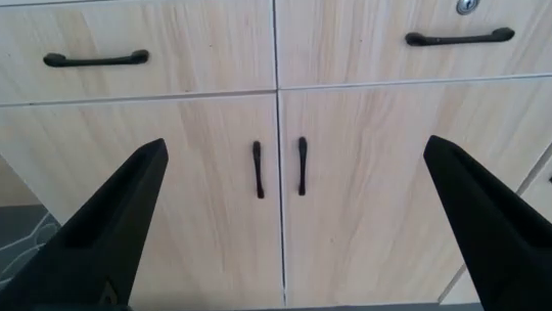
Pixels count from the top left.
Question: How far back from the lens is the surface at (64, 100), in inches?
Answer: 17.9in.

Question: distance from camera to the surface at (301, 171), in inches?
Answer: 22.6in.

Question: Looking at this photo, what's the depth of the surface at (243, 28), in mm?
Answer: 391mm.

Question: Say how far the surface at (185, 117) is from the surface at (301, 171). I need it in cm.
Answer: 21.4cm.

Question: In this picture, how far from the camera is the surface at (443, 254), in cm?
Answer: 90.8cm.

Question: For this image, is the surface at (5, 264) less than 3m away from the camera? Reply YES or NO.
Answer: YES.

